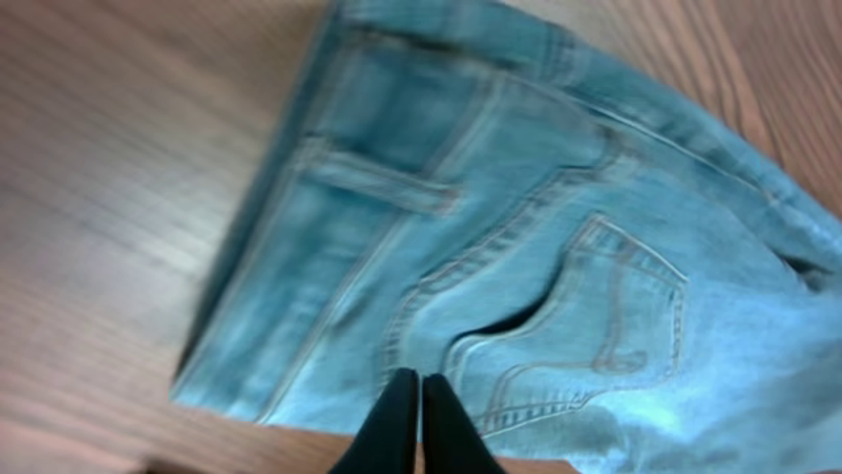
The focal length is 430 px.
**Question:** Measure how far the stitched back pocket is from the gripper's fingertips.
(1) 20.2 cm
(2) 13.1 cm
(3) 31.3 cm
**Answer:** (1) 20.2 cm

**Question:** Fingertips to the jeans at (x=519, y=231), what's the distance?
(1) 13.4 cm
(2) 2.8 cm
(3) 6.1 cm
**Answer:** (1) 13.4 cm

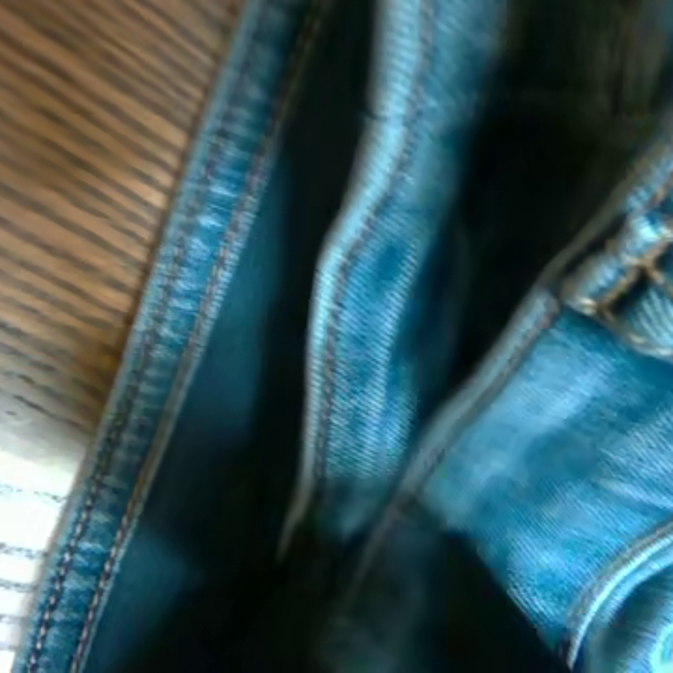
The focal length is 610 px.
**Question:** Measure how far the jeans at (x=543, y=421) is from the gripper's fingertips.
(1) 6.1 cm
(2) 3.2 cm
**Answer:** (2) 3.2 cm

